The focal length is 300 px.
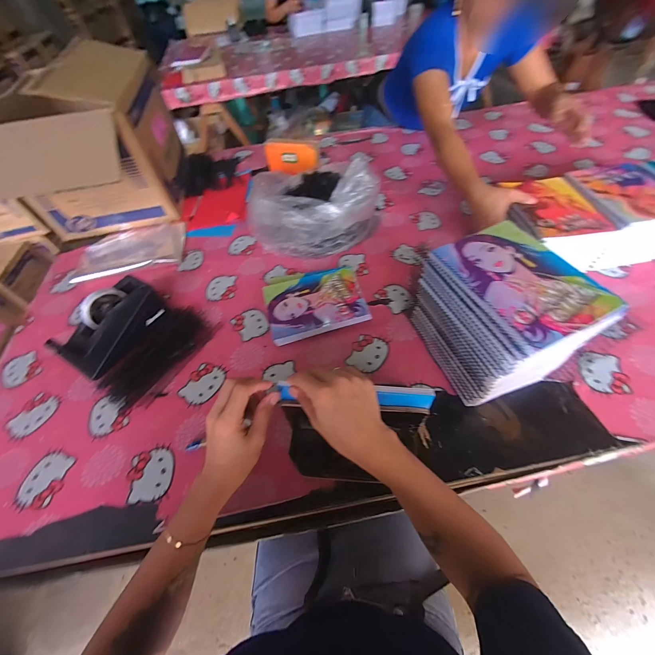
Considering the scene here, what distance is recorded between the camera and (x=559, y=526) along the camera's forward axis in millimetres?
1120

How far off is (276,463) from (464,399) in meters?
0.326

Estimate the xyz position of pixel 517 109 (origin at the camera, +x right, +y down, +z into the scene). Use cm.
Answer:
(74.2, -85.4, 116.2)

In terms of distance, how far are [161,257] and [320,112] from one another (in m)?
1.968

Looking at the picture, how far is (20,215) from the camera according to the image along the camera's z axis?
1687mm

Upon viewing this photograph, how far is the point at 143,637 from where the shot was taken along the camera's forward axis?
30.5 cm

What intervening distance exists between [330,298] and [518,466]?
431 millimetres

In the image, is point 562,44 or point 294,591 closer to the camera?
point 294,591

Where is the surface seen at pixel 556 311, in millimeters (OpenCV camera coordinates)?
(282, -20, 365)

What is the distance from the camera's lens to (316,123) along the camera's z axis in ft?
7.053

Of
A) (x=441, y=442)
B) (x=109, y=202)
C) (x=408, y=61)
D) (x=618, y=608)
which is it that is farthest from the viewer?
(x=618, y=608)

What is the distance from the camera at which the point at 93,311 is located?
0.574 metres

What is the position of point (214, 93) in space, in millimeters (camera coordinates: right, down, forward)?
(-688, -1423, 1807)

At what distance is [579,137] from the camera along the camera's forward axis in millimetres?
727

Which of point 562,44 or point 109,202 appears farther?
point 562,44

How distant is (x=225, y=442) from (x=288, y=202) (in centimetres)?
50.7

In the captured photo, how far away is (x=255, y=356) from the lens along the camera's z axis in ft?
1.947

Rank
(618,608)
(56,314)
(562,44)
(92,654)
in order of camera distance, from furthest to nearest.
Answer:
(562,44), (618,608), (56,314), (92,654)

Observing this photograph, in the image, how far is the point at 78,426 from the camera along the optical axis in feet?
1.767

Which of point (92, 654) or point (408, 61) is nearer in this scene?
point (92, 654)

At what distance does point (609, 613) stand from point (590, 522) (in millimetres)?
264

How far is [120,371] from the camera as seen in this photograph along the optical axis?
58.2cm

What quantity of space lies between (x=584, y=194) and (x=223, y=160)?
44.71 inches
